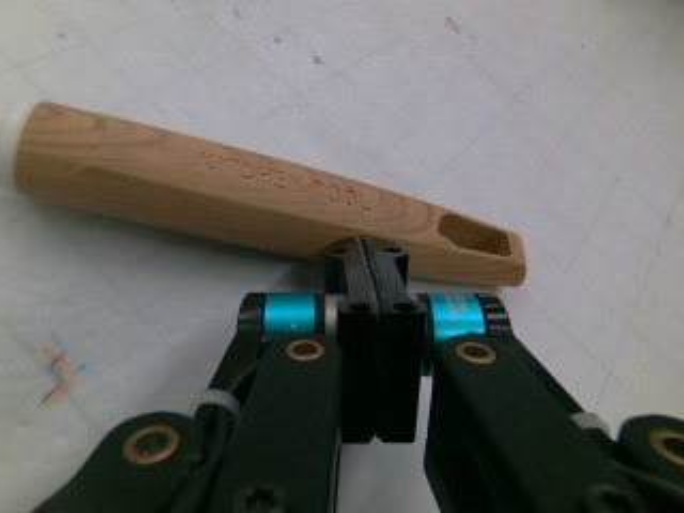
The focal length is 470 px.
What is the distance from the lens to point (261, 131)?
13.1 centimetres

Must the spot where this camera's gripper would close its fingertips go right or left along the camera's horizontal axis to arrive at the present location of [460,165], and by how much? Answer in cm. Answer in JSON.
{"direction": "right", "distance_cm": 3.5}

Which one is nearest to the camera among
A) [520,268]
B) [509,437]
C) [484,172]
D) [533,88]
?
[509,437]

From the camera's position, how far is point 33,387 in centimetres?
8.1

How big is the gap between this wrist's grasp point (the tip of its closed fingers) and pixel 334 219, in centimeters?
2.6

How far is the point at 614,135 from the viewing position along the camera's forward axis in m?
0.198

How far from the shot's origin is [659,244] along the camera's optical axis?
171 mm

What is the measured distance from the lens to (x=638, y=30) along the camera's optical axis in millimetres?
262

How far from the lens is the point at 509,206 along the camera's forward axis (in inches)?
6.01

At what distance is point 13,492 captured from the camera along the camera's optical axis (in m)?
0.073

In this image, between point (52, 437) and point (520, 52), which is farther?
point (520, 52)

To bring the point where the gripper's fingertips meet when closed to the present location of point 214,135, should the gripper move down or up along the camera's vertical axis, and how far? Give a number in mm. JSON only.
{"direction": "up", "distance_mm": 40}

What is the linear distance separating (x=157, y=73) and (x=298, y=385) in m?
0.106

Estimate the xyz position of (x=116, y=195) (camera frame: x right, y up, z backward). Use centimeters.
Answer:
(-4.5, 1.2, -9.1)

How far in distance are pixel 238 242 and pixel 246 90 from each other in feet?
0.183

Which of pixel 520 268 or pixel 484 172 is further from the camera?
pixel 484 172

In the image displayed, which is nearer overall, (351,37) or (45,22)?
(45,22)

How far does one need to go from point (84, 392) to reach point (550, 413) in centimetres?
7.8

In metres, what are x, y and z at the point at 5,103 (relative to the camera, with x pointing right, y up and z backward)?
(-0.081, 0.037, -0.106)

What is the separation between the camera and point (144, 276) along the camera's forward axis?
0.099 metres

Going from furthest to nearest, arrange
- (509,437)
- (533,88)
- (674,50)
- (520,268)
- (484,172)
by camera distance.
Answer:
(674,50), (533,88), (484,172), (520,268), (509,437)

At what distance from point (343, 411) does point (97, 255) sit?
62mm

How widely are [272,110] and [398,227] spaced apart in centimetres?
6.2

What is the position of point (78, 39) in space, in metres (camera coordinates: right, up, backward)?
(-0.073, 0.060, -0.123)

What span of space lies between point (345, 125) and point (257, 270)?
5.9cm

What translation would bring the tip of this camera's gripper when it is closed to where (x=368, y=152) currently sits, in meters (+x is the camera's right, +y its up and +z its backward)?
(0.005, 0.039, -0.028)

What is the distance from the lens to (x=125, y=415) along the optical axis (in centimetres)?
8.5
